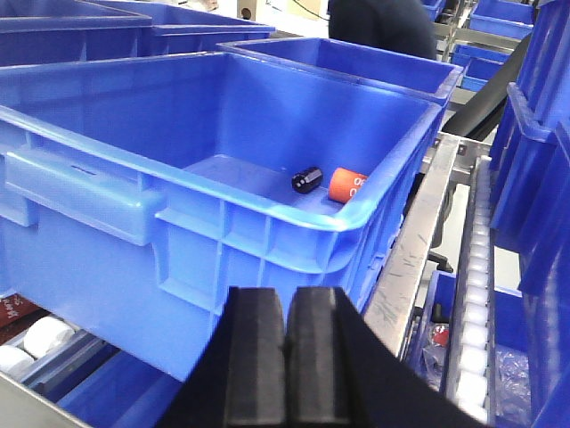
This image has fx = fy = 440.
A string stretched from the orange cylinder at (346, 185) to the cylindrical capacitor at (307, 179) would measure 5.4 cm.
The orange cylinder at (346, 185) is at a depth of 60.7 cm.
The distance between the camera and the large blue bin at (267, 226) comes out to 20.1 cm.
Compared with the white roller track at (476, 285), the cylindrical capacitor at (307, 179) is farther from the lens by 9.2 cm.
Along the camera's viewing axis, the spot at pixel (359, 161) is 62.3 cm out.
